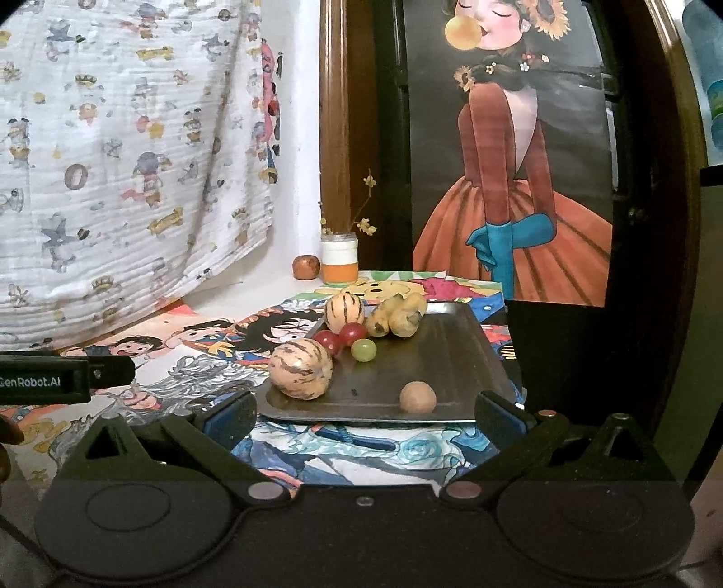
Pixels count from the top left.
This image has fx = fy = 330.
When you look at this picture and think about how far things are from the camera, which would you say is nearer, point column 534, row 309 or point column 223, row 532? Point column 223, row 532
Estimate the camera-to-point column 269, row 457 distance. 19.8 cm
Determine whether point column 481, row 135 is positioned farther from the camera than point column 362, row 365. Yes
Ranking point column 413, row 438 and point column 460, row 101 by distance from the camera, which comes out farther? Point column 460, row 101
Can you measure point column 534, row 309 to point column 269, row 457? 88.4 cm
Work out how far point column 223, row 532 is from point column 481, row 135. 98.5 cm
